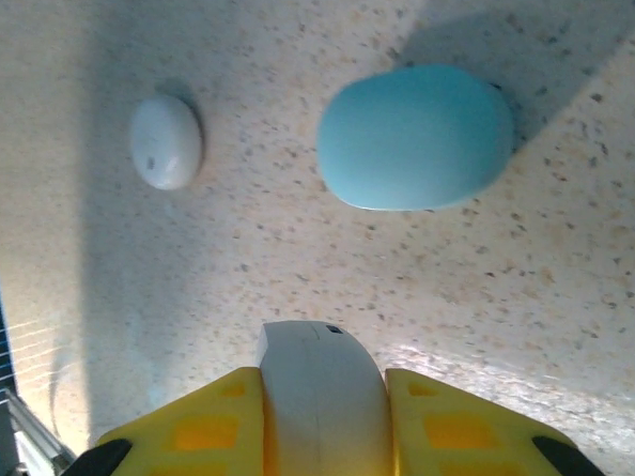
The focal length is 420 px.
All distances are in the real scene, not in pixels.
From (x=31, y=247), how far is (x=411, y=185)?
463 mm

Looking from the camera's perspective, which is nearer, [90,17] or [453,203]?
[453,203]

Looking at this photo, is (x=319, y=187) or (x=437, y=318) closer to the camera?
(x=437, y=318)

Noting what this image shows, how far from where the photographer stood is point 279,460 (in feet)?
0.238

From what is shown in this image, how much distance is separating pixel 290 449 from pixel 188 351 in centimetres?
21.0

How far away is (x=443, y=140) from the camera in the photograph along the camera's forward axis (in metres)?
0.109

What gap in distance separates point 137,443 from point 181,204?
0.194 metres

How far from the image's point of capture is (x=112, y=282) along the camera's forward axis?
32.3cm

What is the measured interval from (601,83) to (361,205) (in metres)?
0.072

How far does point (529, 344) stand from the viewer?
129 millimetres

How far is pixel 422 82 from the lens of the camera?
0.368 ft

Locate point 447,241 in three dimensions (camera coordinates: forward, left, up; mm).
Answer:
(141, -44, -1)

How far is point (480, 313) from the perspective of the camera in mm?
138

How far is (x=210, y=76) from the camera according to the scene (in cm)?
20.8

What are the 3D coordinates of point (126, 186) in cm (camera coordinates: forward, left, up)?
(28.3, 12.9, 3.5)

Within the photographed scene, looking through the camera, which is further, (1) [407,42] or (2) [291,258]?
(2) [291,258]

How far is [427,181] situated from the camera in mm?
115

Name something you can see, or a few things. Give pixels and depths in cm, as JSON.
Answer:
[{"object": "white pebble-shaped case", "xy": [322, 405], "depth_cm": 7.7}, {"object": "pale blue case", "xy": [416, 138], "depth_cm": 11.4}, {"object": "small white round case", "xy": [167, 141], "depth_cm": 20.8}]
